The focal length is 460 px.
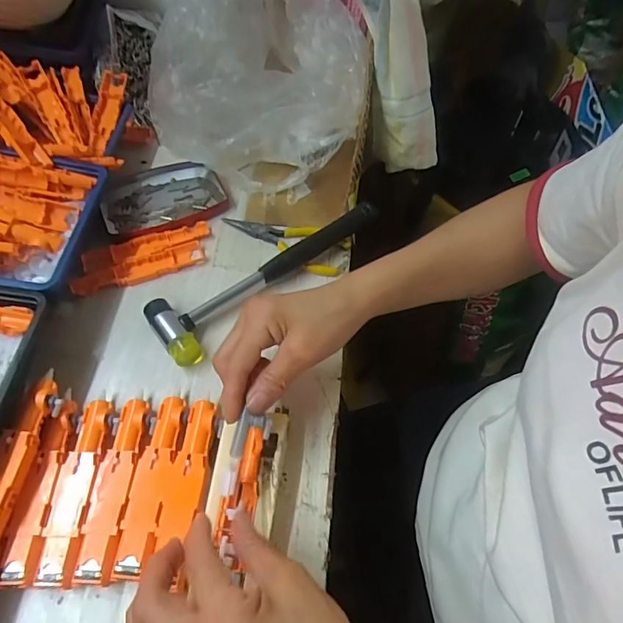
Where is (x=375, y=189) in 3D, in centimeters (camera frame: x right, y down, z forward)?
(8.2, -15.5, 58.7)

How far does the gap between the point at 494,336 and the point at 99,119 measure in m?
0.674

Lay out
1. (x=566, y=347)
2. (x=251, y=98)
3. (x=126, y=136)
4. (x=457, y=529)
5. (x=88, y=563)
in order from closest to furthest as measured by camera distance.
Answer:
(x=566, y=347), (x=88, y=563), (x=457, y=529), (x=251, y=98), (x=126, y=136)

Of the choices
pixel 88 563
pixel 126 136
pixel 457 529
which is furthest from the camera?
pixel 126 136

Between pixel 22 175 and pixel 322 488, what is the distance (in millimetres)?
359

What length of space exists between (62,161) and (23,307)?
15.5cm

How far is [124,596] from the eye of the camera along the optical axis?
29.4cm

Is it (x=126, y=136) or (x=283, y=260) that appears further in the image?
(x=126, y=136)

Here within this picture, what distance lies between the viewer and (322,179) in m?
0.499

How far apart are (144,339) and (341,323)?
195mm

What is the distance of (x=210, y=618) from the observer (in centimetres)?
20.8

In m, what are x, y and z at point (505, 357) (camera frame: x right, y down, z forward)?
(0.373, 0.088, 0.891)

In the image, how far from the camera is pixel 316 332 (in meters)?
0.290

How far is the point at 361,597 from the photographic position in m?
0.796

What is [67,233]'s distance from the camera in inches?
15.68

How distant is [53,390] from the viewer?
0.335 m

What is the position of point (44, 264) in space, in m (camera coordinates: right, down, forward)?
(-0.226, -0.040, 0.392)

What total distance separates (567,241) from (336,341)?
0.570 feet

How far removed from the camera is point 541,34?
63.4cm

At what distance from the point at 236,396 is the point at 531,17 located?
2.172 ft

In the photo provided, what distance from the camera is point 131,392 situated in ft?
1.221
